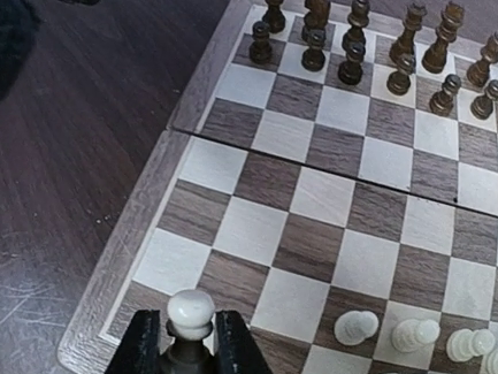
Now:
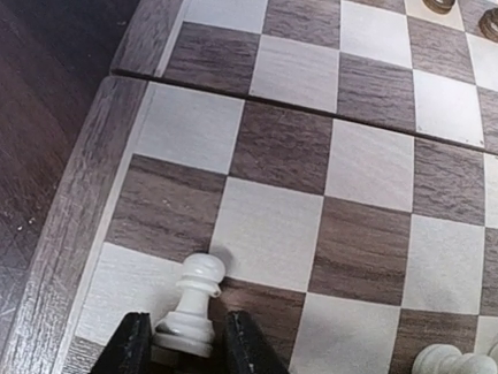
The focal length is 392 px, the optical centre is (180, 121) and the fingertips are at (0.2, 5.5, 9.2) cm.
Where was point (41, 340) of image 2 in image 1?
[111, 282]
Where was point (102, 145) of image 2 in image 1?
[159, 172]
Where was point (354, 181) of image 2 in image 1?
[309, 205]
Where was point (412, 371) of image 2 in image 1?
[334, 326]
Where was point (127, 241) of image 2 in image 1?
[169, 227]
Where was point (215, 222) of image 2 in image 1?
[221, 221]
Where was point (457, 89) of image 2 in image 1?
[396, 150]
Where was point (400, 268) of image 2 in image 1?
[332, 260]
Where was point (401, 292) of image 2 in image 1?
[332, 275]
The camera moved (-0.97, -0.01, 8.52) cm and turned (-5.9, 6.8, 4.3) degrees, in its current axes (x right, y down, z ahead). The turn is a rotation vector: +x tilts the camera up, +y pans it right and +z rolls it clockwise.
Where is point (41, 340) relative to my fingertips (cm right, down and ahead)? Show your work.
Match in image 1: (111, 282)
Lens distortion: too large to triangulate
Depth by eye ≈ 9.8 cm
Right of the camera ≈ -4.1 cm
Down from the camera ≈ 6.5 cm
From the fingertips = (right, down, depth) − fingertips = (-4.1, 6.5, 9.8) − (0.2, 5.5, 9.2) = (-4.3, 1.0, 0.6) cm
Is that point where the fingertips would close? maybe
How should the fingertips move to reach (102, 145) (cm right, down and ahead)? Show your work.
Match in image 1: (159, 172)
Lens distortion: small
Corrected for the turn = (159, 172) rotated by (5.9, -6.8, -4.3) degrees = (115, 135)
Parallax in x = 115 − 102 = 13 px
Pixels from centre = 115 − 180 = -65 px
Depth = (focal length × move right − pixels from centre × move ahead) ÷ parallax = (392 × (-0.97) − (-65) × 8.52) ÷ 13 = (-380.24 − (-553.8)) ÷ 13 = 173.56 ÷ 13 = 13.4 cm
Right of the camera = (x − centre x) × depth ÷ focal length = (102 − 180) × 13.4 ÷ 392 = -2.7 cm
Down from the camera = (y − centre y) × depth ÷ focal length = (145 − 121) × 13.4 ÷ 392 = 0.8 cm
From the fingertips = (right, down, depth) − fingertips = (-2.7, 0.8, 13.4) − (0.2, 5.5, 9.2) = (-2.9, -4.7, 4.2) cm
Is that point where the fingertips would close? no
